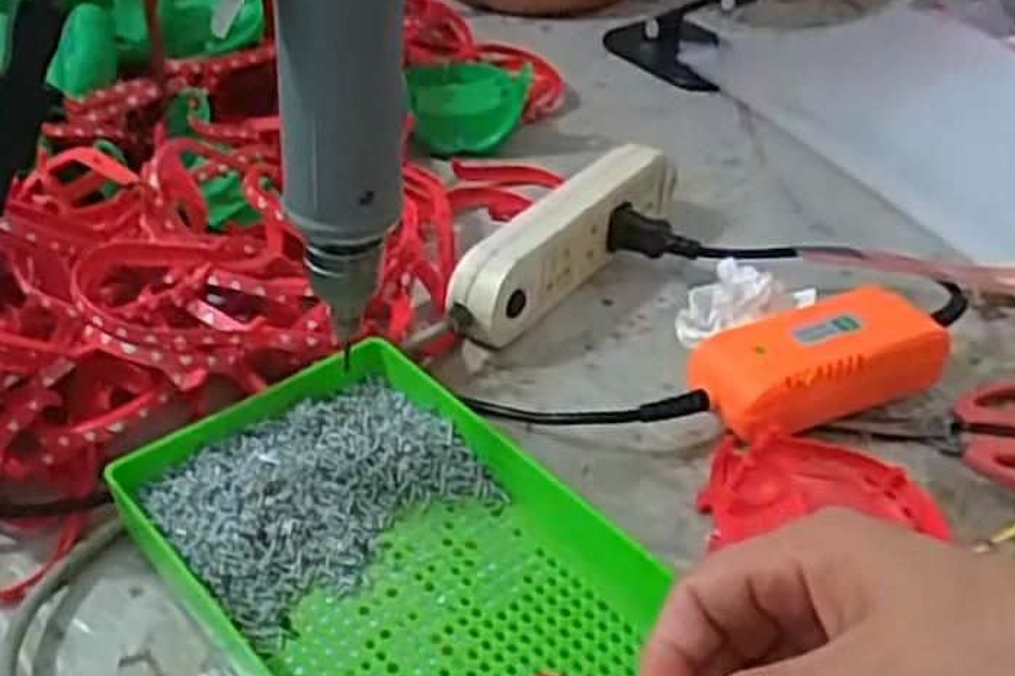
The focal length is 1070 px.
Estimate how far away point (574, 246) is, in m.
0.60
